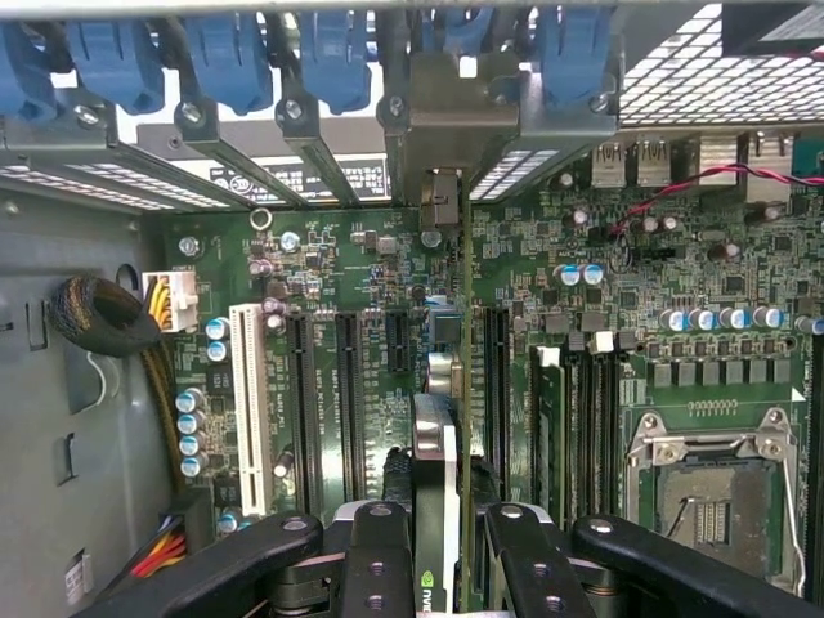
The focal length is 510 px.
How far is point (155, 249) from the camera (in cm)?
20.8
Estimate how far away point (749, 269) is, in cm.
21.5
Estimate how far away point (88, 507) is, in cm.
16.6
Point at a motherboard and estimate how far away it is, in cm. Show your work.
Position in the image: (641, 367)
Edges: (177, 368), (812, 391)
Size in pixels = √((812 - 177)² + (391 - 368)²) = 635 px
True size ≈ 27.5 cm
Depth = focal length × true size / size in pixels = 510 × 27.5 / 635 = 22.1 cm
